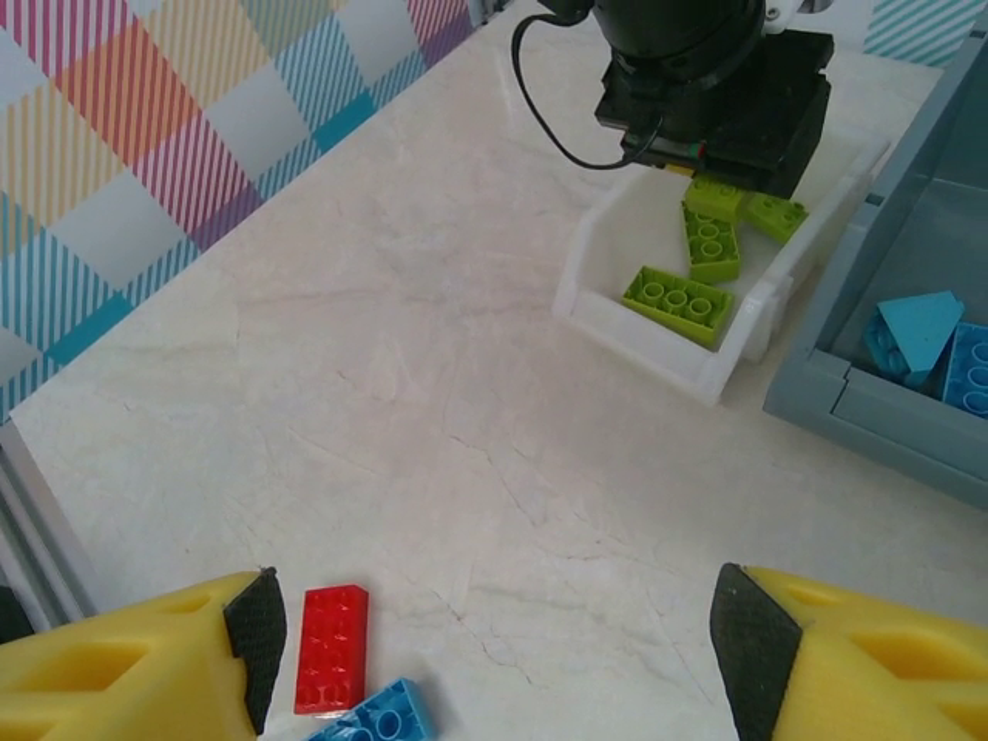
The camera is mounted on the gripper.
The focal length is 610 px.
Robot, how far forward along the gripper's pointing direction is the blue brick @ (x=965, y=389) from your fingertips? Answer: 21.1 cm
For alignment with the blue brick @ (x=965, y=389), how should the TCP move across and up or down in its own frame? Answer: right: 24.8 cm, down: 7.4 cm
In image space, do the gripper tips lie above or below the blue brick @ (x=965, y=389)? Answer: below
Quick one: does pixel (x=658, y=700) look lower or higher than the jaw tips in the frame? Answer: lower
